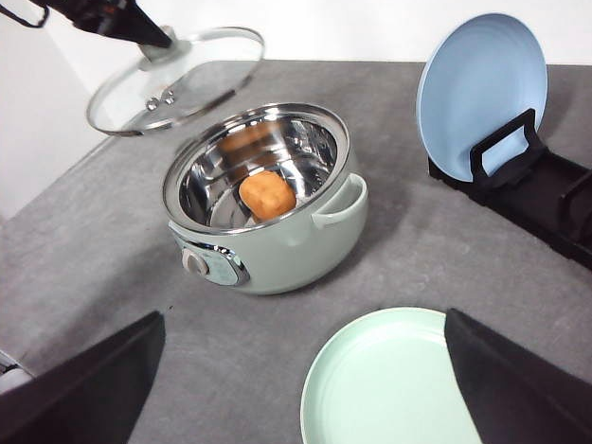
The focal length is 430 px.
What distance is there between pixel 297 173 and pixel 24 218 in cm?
57.9

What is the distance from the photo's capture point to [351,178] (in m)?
0.47

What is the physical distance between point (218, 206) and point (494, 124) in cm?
37.6

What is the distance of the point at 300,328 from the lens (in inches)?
19.67

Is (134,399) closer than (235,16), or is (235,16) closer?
(134,399)

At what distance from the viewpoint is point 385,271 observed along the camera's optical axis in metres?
0.52

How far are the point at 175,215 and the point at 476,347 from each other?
436mm

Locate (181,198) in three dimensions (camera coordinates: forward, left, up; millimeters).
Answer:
(522, 139, 29)

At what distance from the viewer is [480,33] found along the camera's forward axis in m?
0.51

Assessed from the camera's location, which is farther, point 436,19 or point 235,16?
point 235,16

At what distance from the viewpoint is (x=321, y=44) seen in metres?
0.92

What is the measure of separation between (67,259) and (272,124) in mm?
414

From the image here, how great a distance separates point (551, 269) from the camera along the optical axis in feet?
1.51

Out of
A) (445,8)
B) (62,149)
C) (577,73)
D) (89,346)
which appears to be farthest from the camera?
(62,149)

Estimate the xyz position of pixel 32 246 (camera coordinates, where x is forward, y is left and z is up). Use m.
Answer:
(0.761, 0.460, -0.043)

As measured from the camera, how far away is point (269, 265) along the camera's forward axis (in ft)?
1.54

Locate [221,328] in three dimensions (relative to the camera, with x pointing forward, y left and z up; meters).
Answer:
(0.530, 0.092, -0.132)

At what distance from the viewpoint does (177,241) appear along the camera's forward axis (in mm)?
505

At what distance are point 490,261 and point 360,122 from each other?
35.0cm

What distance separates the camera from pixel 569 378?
8.5 centimetres

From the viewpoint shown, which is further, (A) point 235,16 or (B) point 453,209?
(A) point 235,16

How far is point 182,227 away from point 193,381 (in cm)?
17.6

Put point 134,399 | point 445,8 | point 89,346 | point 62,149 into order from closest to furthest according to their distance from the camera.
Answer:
point 134,399, point 89,346, point 445,8, point 62,149
